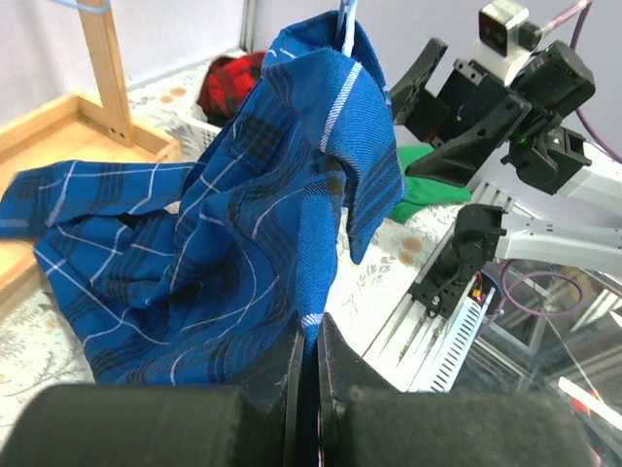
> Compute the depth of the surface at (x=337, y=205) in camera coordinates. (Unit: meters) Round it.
0.14 metres
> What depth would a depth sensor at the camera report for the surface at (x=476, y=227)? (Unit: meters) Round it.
0.58 metres
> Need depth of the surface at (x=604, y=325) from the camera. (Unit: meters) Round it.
0.70 metres
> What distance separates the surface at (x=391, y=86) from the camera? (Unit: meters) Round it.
0.91 metres
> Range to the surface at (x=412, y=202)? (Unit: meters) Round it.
0.74 metres
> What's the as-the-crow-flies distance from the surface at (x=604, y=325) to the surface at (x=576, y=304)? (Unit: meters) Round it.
0.07 metres
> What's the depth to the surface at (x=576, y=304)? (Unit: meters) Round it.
0.69 metres
